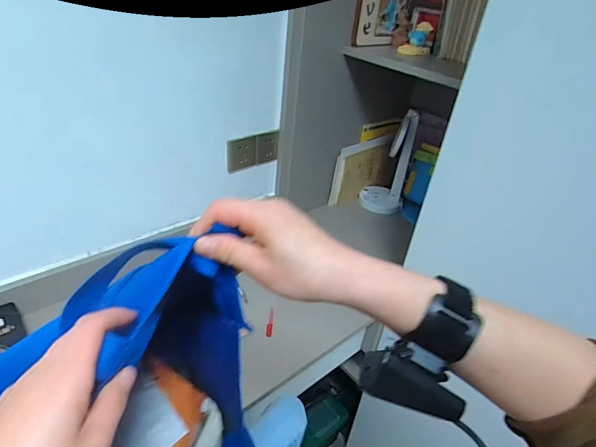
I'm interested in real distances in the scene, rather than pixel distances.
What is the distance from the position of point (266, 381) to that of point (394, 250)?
23.37 inches

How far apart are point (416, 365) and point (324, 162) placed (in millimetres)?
1012

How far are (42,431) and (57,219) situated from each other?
33.77 inches

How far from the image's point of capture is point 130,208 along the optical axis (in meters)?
1.03

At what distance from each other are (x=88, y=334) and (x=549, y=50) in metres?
0.61

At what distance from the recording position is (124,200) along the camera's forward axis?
3.339 ft

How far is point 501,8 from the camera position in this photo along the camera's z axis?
0.56m

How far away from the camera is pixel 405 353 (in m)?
0.28

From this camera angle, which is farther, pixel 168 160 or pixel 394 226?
pixel 394 226

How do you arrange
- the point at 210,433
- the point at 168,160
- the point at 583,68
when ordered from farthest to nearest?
the point at 168,160 → the point at 583,68 → the point at 210,433

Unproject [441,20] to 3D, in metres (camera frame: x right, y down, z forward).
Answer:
(0.367, -0.517, 0.998)

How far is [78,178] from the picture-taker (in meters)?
0.96

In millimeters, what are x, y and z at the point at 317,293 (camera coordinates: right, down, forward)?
(13, 48, 270)

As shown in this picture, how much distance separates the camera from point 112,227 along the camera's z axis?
1.00 m

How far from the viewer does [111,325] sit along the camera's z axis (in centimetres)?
26.4

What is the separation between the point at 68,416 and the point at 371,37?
1059mm

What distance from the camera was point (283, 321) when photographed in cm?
105.8

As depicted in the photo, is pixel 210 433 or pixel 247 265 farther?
pixel 210 433

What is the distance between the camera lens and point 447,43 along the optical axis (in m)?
1.00

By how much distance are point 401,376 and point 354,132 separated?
1037 millimetres

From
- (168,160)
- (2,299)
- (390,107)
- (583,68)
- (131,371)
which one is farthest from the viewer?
(390,107)

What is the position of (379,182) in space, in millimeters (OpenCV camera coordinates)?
(286, -144, 1372)
